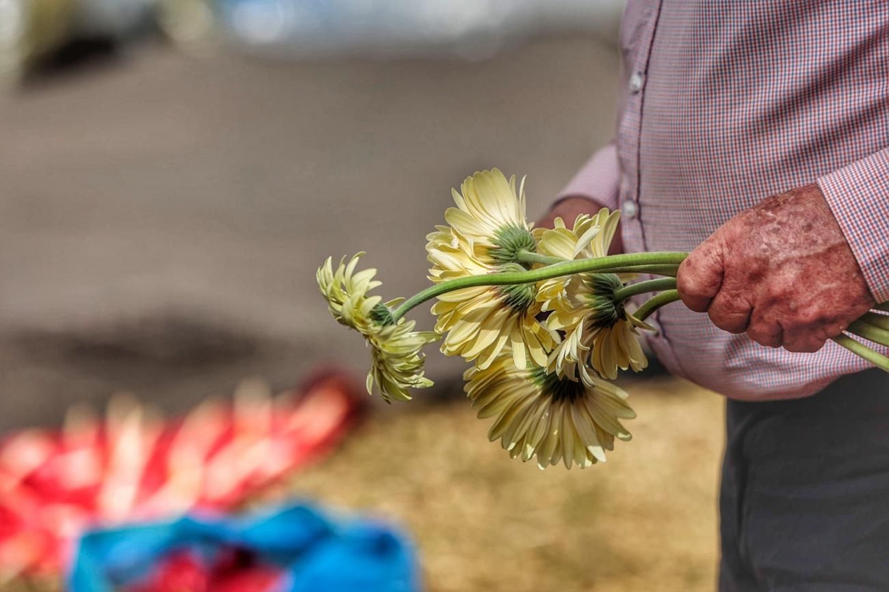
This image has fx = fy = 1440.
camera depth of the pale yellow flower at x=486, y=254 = 85.9 cm
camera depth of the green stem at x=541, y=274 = 81.3 cm
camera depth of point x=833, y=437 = 104.0 cm
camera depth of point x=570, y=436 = 88.8 cm
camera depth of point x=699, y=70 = 102.7 cm
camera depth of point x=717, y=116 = 101.8 cm
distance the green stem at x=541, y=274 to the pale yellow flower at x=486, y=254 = 5.6 cm
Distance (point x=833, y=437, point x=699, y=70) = 28.2 cm
